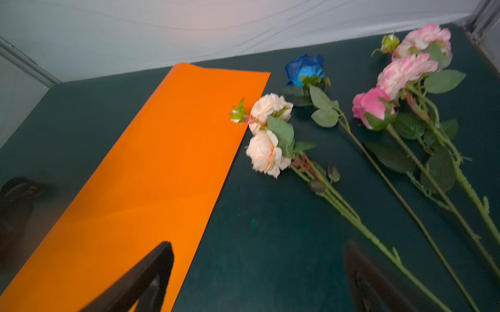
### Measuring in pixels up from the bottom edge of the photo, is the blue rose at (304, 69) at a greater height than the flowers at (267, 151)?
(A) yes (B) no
A

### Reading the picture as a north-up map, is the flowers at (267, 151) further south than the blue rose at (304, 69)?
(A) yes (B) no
A

